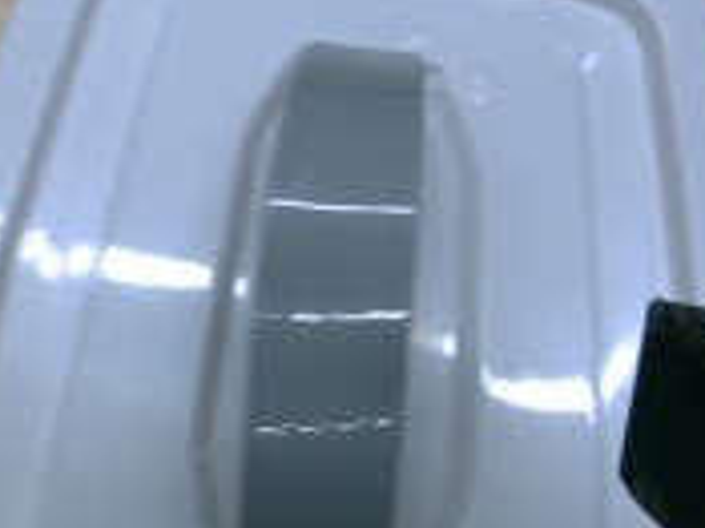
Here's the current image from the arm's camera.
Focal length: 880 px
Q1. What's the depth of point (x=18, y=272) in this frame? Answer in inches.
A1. 6.8in

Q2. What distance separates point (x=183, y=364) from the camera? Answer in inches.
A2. 6.6in

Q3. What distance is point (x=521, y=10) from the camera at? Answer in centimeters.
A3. 23.6cm

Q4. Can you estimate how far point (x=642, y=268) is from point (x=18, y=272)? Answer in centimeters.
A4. 13.4cm

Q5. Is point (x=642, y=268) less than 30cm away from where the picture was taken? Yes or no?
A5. yes

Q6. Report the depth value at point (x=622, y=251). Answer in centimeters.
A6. 20.8cm

